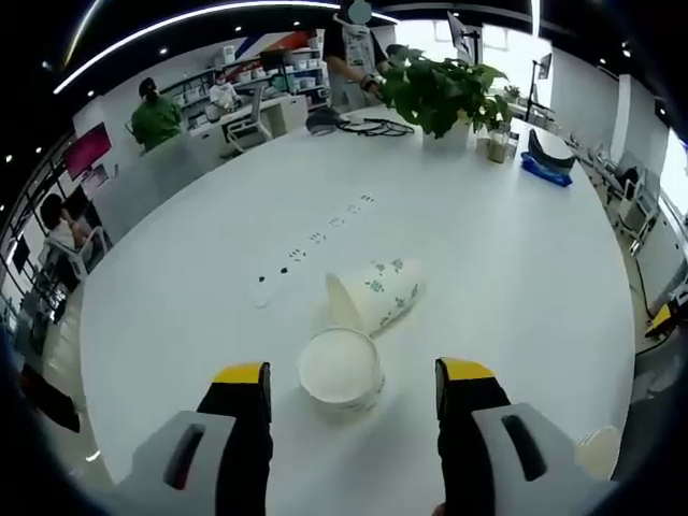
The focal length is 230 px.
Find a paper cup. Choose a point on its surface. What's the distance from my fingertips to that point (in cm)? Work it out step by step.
Where the fingertips would meet: pixel (344, 345), depth ≈ 12.4 cm
Paper cup: pixel (369, 298), depth ≈ 18.9 cm
Forward = object depth - fingertip depth = 18.9 - 12.4 = 6.5 cm
Right of the fingertips ≈ 1.9 cm
Down from the fingertips ≈ -1.6 cm
Distance = √(forward² + right² + down²) = √(6.5² + 1.9² + (-1.6)²) = 7.0 cm
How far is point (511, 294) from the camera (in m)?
0.24
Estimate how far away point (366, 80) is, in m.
0.95
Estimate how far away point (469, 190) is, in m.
0.41
